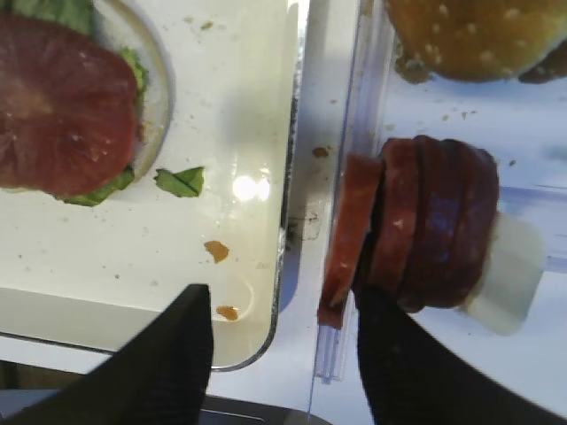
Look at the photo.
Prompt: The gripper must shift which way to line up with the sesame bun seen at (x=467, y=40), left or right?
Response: Right.

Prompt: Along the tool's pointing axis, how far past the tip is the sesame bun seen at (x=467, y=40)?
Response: Approximately 0.017 m.

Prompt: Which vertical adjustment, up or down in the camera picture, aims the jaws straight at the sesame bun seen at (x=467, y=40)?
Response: Up.

